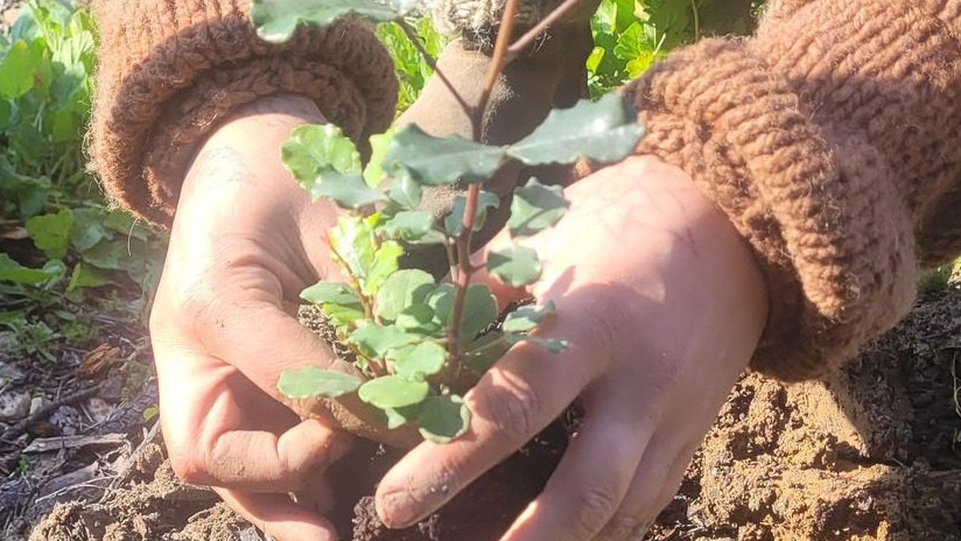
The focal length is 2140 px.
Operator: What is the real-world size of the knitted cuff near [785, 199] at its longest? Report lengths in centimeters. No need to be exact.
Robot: 11
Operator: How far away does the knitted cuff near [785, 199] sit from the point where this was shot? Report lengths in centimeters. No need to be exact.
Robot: 69
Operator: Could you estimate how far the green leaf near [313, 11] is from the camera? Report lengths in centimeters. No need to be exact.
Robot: 63
